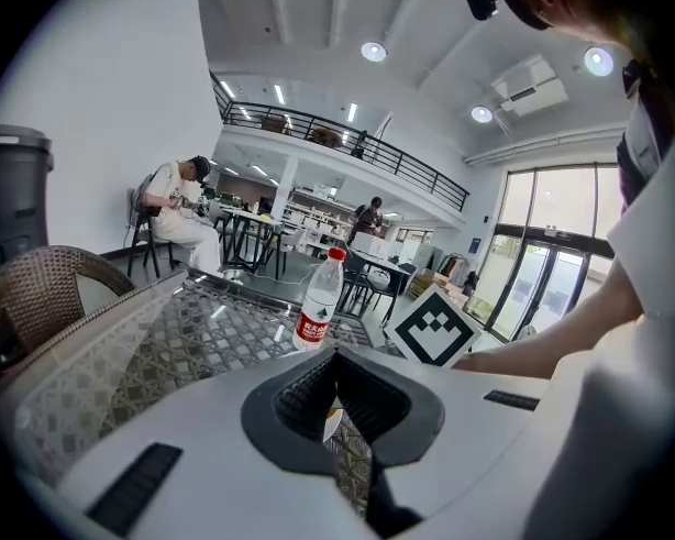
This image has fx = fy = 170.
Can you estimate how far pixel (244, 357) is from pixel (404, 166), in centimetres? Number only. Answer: 503
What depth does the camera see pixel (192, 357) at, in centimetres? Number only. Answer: 20
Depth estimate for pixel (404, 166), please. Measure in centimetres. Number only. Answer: 386
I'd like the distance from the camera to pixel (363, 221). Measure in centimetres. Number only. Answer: 254
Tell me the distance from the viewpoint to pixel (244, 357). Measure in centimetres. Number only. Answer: 26
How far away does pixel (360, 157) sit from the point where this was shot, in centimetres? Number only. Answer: 390
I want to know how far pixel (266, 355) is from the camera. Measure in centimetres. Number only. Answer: 29
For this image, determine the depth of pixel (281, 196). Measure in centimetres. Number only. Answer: 362
